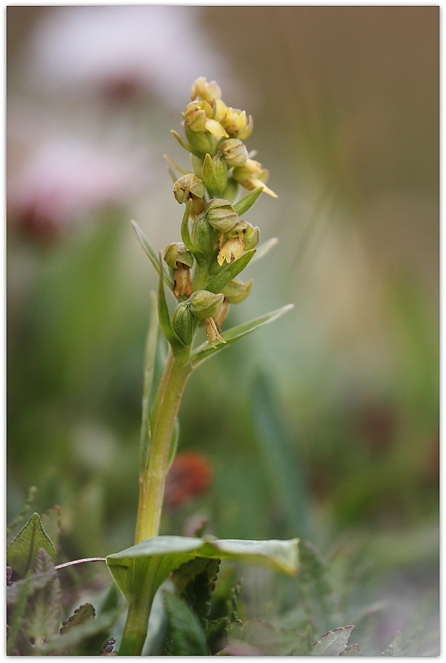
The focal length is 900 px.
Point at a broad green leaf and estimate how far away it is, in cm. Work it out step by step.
Location: (185, 550)
Endpoints: (109, 566), (296, 547)
Apparent size = √((296 − 109)² + (566 − 547)²) = 188 px
Real size ≈ 2.7 cm
Depth = focal length × real size ÷ apparent size = 900 × 2.7 ÷ 188 = 12.9 cm
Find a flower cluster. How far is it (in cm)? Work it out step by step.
Location: (211, 214)
Endpoints: (209, 341), (216, 84)
Apparent size = √((216 − 209)² + (341 − 84)²) = 257 px
Real size ≈ 3.8 cm
Depth = focal length × real size ÷ apparent size = 900 × 3.8 ÷ 257 = 13.3 cm
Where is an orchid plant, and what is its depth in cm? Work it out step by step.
Location: (190, 346)
Endpoints: (120, 653), (237, 112)
Apparent size = √((237 − 120)² + (653 − 112)²) = 554 px
Real size ≈ 8.3 cm
Depth = focal length × real size ÷ apparent size = 900 × 8.3 ÷ 554 = 13.5 cm
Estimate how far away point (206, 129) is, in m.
0.135
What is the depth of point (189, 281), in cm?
13.4
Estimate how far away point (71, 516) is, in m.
0.172
